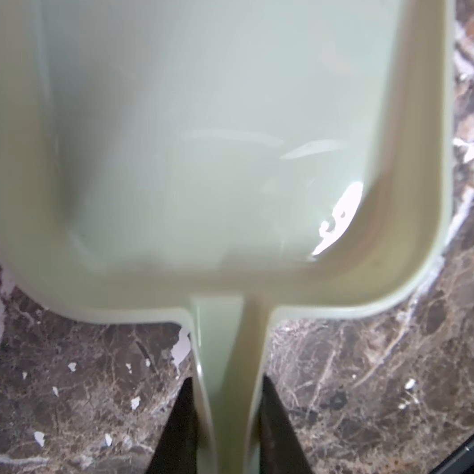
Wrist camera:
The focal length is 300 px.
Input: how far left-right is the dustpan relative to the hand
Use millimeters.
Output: left by 3 millimetres
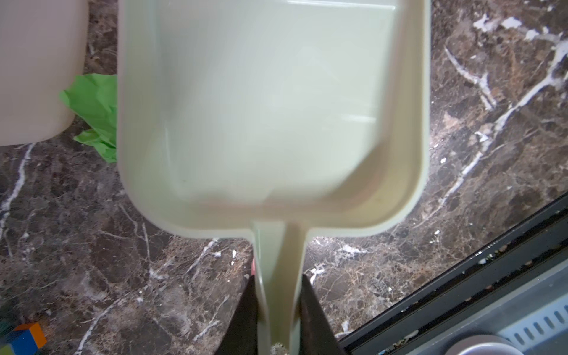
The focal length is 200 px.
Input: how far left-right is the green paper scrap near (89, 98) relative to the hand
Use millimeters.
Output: left by 174 millimetres
